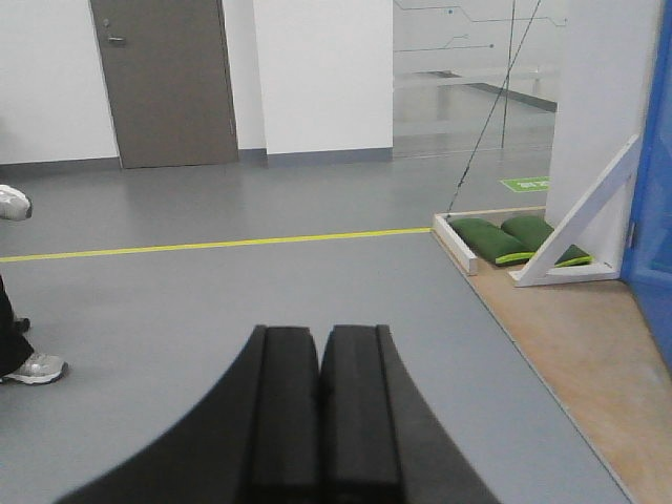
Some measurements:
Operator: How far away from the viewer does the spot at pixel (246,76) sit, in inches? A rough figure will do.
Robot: 149 inches
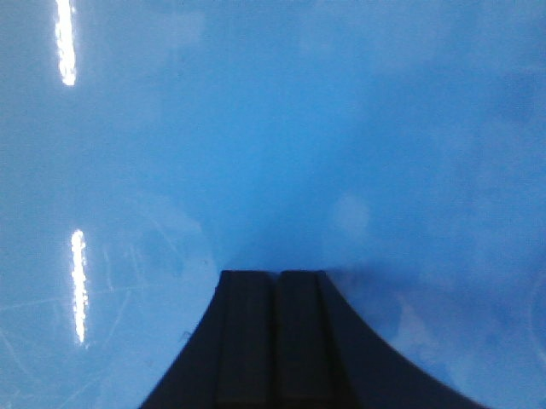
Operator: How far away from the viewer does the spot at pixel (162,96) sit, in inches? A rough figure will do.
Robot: 4 inches
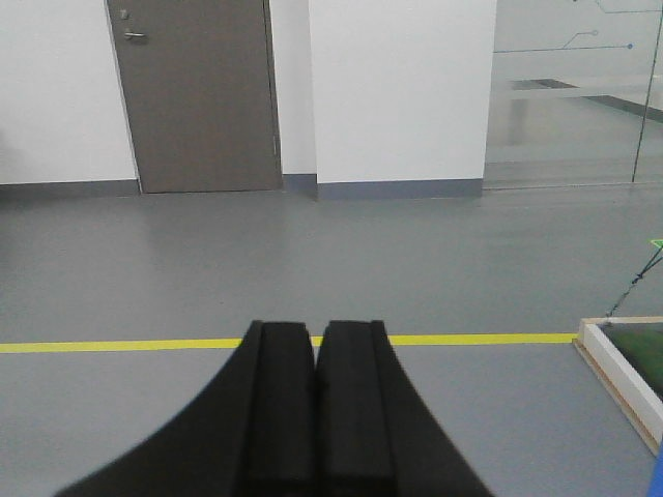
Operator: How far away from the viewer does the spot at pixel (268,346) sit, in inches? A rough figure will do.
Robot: 5 inches
